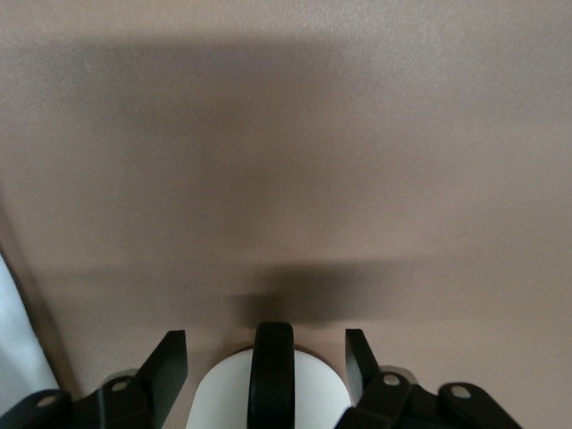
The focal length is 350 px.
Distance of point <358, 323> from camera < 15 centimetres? No
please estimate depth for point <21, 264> Approximately 16.9 centimetres
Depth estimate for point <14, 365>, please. Approximately 18.8 centimetres
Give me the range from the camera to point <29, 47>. Approximately 13.2 centimetres
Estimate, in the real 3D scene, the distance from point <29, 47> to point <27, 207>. Approximately 6.9 centimetres
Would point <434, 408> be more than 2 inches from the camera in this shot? Yes
